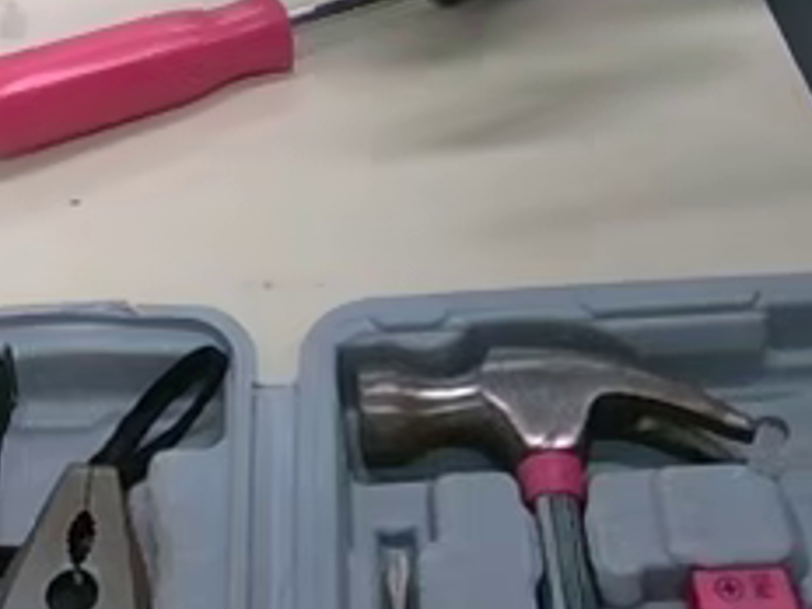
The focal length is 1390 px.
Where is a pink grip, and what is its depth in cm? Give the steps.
Pixel: (15, 103)
Opposite edges: (110, 30), (133, 118)
Apparent size = √((133 − 110)² + (118 − 30)²) = 91 px
Physical size ≈ 2.2 cm
Depth = focal length × physical size / apparent size = 1390 × 2.2 / 91 = 33.6 cm
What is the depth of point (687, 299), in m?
0.268
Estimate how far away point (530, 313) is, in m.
0.267
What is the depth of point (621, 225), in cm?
30.3
